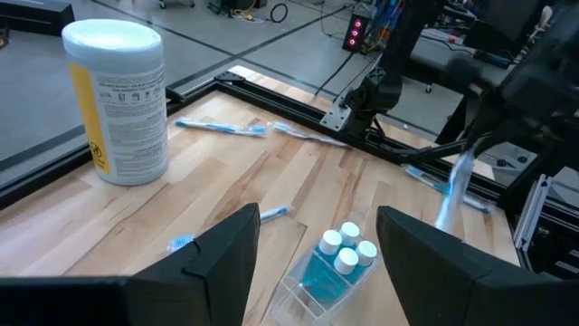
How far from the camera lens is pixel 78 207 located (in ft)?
1.317

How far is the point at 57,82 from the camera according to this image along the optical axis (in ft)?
6.746

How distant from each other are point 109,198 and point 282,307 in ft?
0.959

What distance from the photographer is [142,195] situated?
0.442 meters

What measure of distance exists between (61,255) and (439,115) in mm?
3339

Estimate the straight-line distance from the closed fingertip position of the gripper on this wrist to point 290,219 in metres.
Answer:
0.368

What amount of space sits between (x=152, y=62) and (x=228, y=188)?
22.3 cm

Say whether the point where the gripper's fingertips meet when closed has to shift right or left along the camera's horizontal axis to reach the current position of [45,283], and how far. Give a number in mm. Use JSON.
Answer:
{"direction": "left", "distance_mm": 41}

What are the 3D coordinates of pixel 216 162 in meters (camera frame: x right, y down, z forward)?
(-0.138, -0.006, 0.535)

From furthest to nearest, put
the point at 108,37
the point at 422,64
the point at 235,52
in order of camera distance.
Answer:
the point at 235,52 → the point at 422,64 → the point at 108,37

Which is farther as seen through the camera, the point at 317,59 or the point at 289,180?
the point at 317,59

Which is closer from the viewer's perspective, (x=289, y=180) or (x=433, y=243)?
(x=433, y=243)

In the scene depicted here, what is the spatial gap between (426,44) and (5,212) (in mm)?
1143

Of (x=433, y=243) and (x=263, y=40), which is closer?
(x=433, y=243)

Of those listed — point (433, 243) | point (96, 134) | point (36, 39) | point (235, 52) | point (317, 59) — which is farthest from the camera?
point (317, 59)

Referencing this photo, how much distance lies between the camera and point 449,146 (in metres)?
0.603

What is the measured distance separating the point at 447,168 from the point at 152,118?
1.991ft

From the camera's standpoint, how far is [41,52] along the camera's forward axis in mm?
2312

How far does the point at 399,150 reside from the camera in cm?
66.0

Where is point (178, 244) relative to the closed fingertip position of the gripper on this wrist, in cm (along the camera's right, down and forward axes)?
(-15.8, 8.4, 27.1)

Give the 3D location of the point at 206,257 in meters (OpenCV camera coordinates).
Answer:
(-0.020, 0.021, 0.067)

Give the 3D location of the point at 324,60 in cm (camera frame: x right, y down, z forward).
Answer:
(39.3, -128.5, 356.9)

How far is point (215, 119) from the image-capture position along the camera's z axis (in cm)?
63.9

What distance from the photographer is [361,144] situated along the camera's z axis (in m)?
0.668

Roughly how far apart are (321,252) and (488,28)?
1.090 meters

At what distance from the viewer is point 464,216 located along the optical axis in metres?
0.576

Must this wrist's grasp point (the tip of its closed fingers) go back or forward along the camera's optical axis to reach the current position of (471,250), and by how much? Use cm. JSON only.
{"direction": "back", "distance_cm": 3.9}
